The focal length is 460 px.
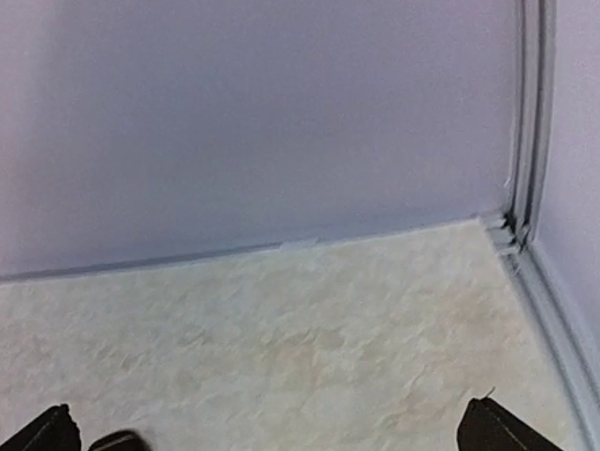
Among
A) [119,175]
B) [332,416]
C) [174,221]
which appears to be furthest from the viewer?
[174,221]

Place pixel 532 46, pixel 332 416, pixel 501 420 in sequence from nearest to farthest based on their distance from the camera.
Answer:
pixel 501 420, pixel 332 416, pixel 532 46

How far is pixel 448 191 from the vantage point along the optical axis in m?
0.505

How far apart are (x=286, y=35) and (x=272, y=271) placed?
246mm

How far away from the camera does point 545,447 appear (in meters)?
0.072

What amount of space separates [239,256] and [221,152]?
5.04 inches

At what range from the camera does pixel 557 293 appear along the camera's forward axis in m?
0.438

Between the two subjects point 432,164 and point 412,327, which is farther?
point 432,164

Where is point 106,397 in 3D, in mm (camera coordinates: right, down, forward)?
(-183, 168, 396)

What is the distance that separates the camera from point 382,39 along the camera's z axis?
40.0cm

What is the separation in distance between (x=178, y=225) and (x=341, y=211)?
0.189 meters

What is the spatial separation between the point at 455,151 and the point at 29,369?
523 millimetres

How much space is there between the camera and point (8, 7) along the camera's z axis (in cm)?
35.6

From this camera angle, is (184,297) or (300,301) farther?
(184,297)

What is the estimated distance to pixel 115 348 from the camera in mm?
443

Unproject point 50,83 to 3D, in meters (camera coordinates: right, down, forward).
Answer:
(-0.255, -0.145, 0.411)

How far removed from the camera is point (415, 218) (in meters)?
0.524

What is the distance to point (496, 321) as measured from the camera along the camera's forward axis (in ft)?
1.291

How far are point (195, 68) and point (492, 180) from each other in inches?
13.58

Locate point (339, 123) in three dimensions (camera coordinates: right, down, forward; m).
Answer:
(0.040, -0.101, 0.452)

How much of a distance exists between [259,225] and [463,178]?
0.238 m

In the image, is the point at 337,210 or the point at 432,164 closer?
the point at 432,164

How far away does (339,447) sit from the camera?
0.331 metres
